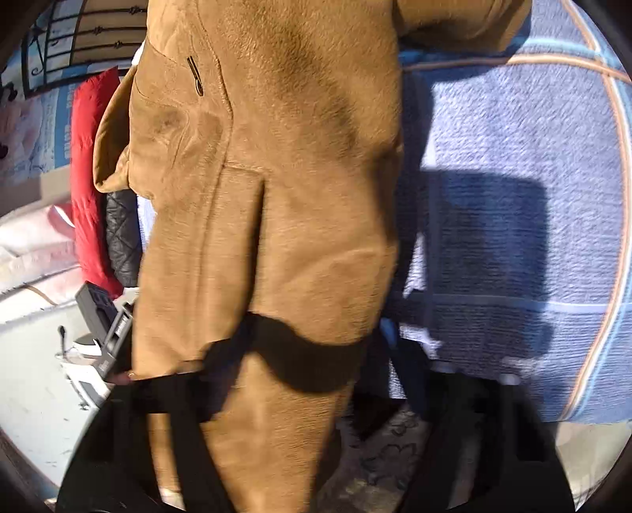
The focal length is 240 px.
(1) Is it more than 300 mm from the camera to pixel (x=121, y=207)? Write 1 for yes and 0 for no.
Solution: 1
